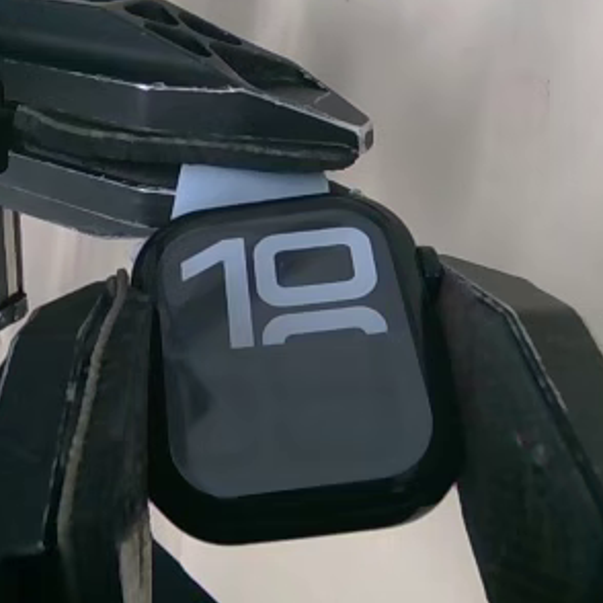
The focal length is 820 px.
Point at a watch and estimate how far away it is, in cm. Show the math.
Pixel: (296, 355)
Opposite edges: (269, 202), (313, 536)
Apparent span = sqrt((313 - 269)^2 + (536 - 202)^2) = 337 px
True span: about 3.8 cm
Distance = focal length * true span / apparent span = 820 * 3.8 / 337 = 9.2 cm
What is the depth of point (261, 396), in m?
0.085
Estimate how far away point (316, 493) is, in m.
0.079
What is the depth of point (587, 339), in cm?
7.1
